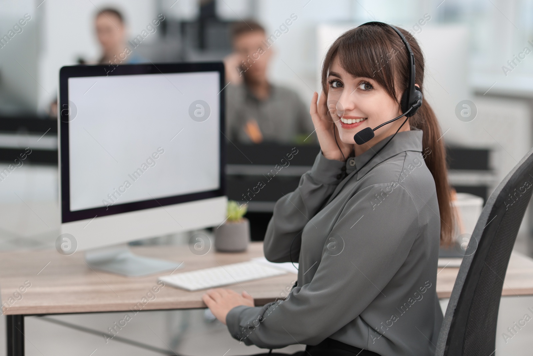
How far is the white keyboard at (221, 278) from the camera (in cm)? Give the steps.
Edges: (166, 284), (274, 265)
Physical span ≈ 25.6 cm
Apparent span = √((274 − 166)² + (284 − 265)²) = 110 px
Focal length ≈ 1480 px
Distance from the camera = focal length × physical span / apparent span = 1480 × 25.6 / 110 = 344.4 cm
